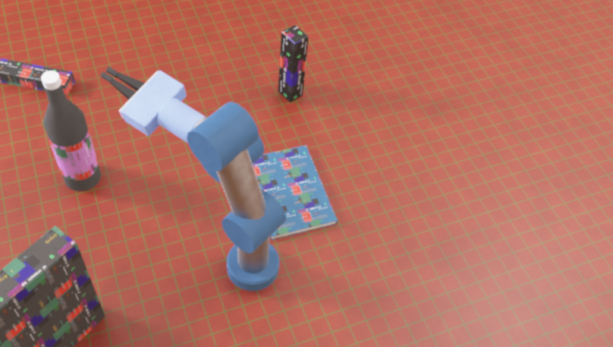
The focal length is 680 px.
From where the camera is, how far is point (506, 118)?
64.39 inches

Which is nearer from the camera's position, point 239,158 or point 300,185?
point 239,158

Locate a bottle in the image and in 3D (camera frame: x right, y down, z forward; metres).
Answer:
[69, 137], at (-0.449, -0.067, 1.285)

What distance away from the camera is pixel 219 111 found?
107.3 centimetres

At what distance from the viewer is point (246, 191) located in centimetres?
112.6

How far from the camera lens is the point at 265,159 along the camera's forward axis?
4.898 ft

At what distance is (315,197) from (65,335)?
0.560 meters

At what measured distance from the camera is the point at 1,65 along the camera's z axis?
156.9cm

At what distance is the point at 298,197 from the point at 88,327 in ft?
1.602

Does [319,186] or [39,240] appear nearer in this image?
[39,240]

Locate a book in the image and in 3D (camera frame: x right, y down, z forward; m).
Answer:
(295, 190), at (-0.024, 0.037, 1.448)

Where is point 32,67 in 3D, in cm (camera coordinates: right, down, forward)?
(-63.5, -24.6, 157.4)

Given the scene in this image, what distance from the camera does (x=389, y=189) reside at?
1486 mm

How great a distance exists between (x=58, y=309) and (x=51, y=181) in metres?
0.403

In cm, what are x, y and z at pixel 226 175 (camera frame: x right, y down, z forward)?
(-13.0, 0.2, 110.0)

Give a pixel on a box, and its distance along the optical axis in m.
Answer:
(292, 63), 1.512 m

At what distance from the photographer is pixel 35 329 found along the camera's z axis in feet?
3.561

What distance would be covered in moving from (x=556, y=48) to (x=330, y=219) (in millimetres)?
839

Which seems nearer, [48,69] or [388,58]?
[48,69]

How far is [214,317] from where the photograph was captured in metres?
1.279
